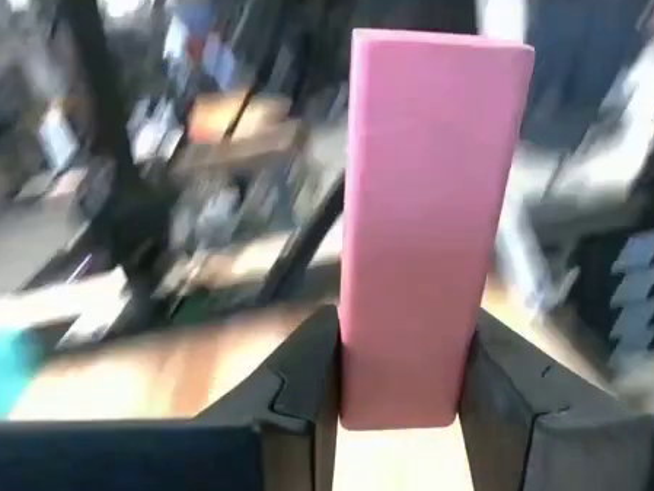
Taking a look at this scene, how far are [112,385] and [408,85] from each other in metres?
0.468

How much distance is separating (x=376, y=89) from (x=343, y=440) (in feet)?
1.005

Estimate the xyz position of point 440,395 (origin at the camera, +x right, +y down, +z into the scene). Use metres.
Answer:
(0.022, 0.029, 0.091)

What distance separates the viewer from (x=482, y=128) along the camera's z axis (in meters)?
0.070

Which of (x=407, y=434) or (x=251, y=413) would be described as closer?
(x=251, y=413)

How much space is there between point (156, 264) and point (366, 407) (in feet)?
1.497

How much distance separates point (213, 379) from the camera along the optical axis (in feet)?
1.408

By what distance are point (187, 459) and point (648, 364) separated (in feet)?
2.157

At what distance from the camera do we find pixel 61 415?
16.82 inches

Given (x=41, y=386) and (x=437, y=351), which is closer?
(x=437, y=351)

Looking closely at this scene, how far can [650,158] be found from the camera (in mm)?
512

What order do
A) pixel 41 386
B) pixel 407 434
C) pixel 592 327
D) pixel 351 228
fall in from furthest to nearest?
pixel 592 327 → pixel 41 386 → pixel 407 434 → pixel 351 228

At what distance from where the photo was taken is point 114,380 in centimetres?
45.9

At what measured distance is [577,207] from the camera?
21.76 inches

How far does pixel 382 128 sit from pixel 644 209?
567mm

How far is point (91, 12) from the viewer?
392 mm

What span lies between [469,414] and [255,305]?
16.75 inches

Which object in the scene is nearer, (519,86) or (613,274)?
(519,86)

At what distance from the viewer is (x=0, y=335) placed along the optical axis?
18.01 inches

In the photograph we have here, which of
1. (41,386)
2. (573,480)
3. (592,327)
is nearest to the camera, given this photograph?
(573,480)

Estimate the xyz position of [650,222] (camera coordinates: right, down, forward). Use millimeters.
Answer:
(353, -25, 494)

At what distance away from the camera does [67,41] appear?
387mm

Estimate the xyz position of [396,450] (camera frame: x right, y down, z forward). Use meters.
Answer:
(0.047, 0.137, 0.311)
